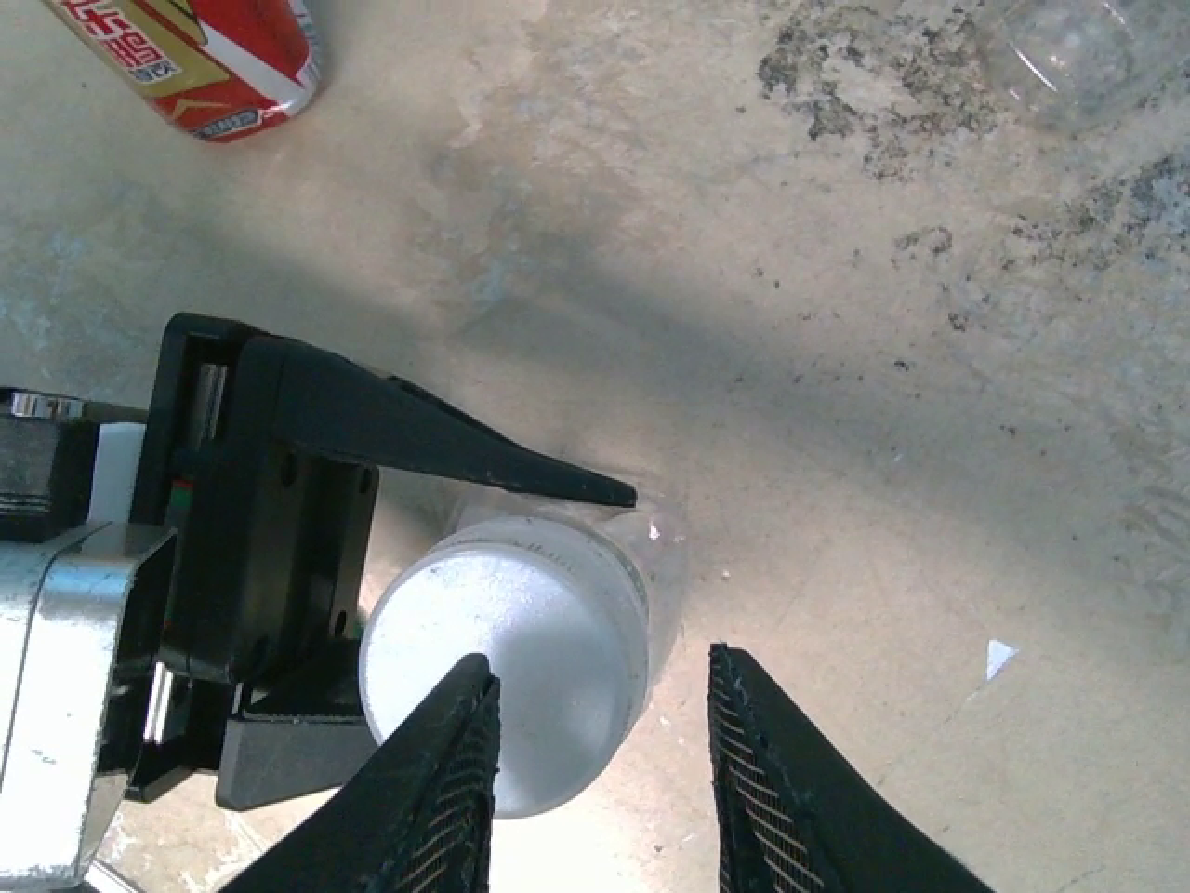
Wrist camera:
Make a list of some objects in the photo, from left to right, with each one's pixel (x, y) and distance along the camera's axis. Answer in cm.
red soda can: [214, 69]; 24.7 cm
clear plastic cup: [575, 609]; 9.8 cm
white paper scrap: [999, 653]; 25.2 cm
clear plastic cup: [1070, 66]; 27.2 cm

